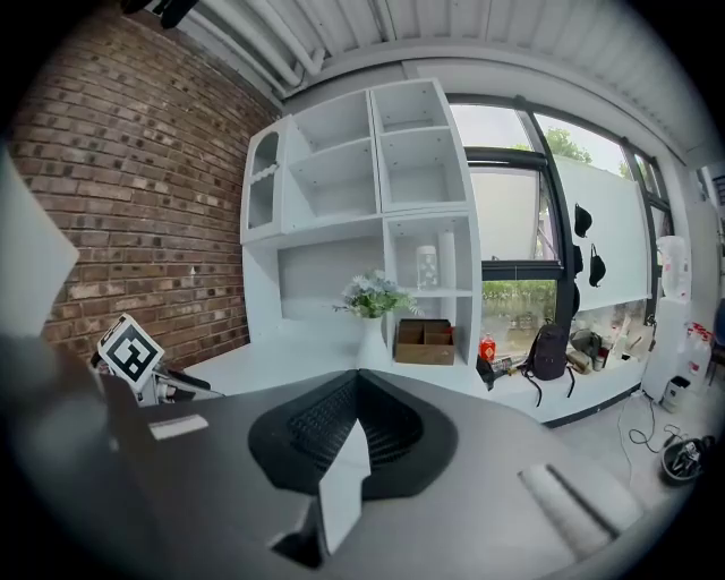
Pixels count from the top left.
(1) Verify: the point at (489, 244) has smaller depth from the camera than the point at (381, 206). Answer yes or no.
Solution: no
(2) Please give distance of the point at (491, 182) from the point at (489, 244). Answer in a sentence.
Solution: They're about 18.6 inches apart.
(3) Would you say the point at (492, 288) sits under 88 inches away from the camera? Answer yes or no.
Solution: yes
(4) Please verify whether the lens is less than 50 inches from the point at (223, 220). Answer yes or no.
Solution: yes
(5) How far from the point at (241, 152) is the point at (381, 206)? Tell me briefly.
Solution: About 39.8 inches apart.
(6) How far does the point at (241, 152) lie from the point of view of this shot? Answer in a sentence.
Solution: It's roughly 30.0 inches from the lens.
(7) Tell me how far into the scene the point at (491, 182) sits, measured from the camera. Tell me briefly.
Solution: Close to 38.1 inches.
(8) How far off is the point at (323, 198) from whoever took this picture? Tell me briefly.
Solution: Roughly 33.4 inches from the viewpoint.
